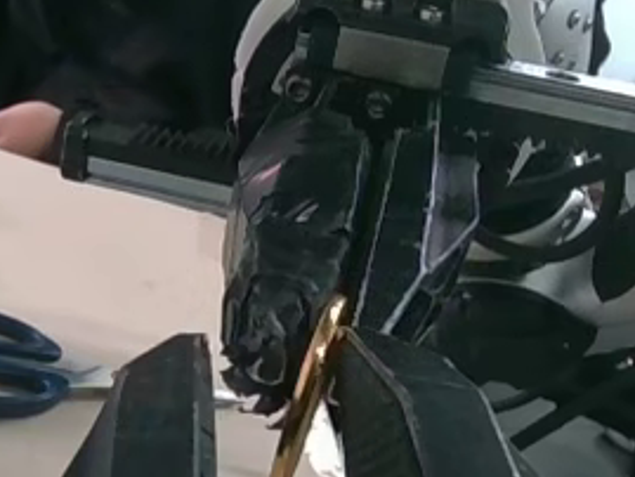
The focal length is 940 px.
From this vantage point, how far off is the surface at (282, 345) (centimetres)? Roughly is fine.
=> 11 cm
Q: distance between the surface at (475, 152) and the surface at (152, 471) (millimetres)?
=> 105 mm
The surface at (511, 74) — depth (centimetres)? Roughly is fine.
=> 16 cm
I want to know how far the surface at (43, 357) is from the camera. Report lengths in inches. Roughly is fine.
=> 16 in
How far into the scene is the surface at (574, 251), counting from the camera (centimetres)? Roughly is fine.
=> 34 cm
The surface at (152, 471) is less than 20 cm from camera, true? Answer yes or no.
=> Yes
